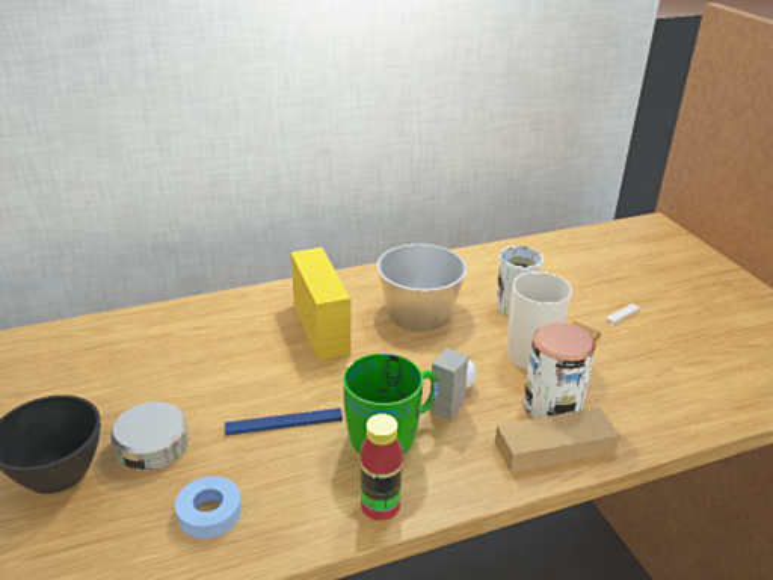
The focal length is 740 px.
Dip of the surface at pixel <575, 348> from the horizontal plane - 2 degrees
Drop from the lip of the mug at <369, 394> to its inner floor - 0.090 metres
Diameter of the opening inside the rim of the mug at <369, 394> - 0.087 metres
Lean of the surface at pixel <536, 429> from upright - 90 degrees
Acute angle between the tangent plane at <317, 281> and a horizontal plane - 0 degrees
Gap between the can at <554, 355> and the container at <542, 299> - 0.032 metres
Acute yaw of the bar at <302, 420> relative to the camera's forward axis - 78 degrees
